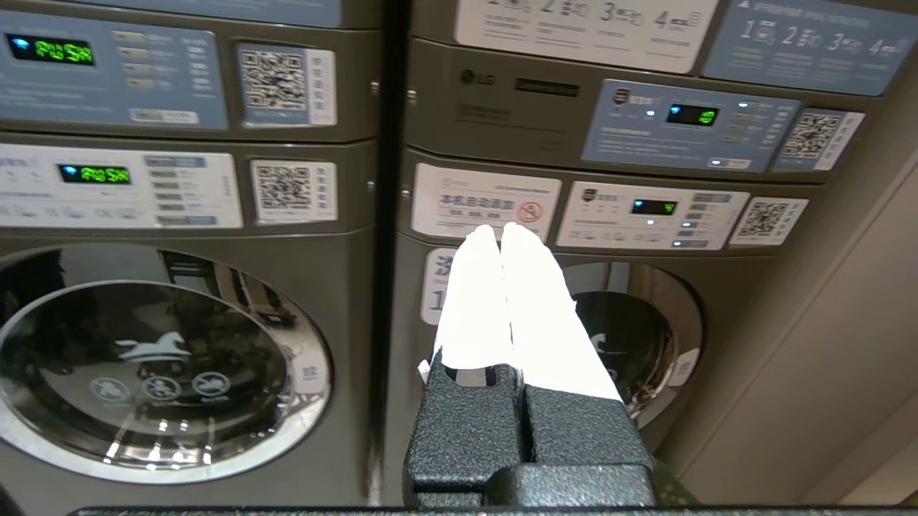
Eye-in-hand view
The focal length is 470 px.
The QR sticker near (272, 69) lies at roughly 20 in from the camera.
